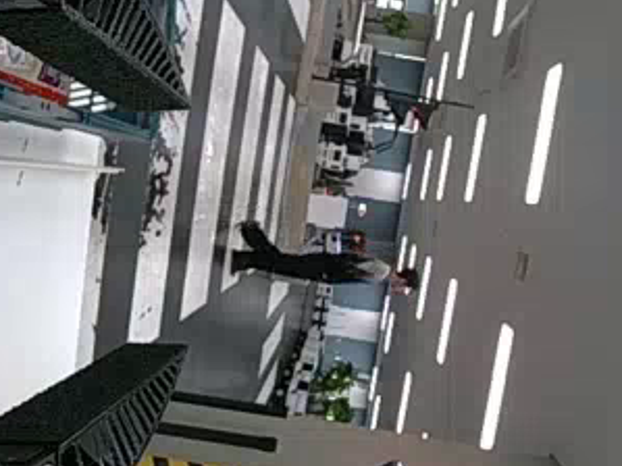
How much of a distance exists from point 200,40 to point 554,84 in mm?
3049

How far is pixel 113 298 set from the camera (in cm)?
232.0

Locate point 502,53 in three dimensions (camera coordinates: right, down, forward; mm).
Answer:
(2576, -2426, 5809)

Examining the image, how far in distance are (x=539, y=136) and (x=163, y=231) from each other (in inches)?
131.65

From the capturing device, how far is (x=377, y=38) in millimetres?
13486

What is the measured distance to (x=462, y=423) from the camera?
498.4 centimetres

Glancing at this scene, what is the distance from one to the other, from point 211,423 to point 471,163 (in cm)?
516.4

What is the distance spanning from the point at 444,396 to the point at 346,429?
3409 mm

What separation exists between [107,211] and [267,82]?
112.22 inches

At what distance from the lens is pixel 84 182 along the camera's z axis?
2.094 feet

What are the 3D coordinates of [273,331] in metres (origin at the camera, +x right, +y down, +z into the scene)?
(-0.611, 1.672, 7.739)

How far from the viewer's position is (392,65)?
13498 millimetres

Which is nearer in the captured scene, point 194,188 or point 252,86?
point 194,188

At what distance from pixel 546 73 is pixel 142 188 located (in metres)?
3.83

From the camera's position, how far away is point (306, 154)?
24.664 ft

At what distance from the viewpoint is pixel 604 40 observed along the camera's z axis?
10.168 feet

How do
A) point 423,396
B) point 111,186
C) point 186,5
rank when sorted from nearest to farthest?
point 111,186
point 186,5
point 423,396

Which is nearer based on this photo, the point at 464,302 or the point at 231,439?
the point at 231,439

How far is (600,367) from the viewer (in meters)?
2.55

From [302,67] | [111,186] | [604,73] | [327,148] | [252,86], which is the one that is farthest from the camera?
[327,148]

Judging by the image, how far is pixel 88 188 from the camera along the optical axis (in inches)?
25.61

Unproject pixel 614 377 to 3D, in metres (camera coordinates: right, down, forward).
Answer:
(1.715, 0.820, 2.400)
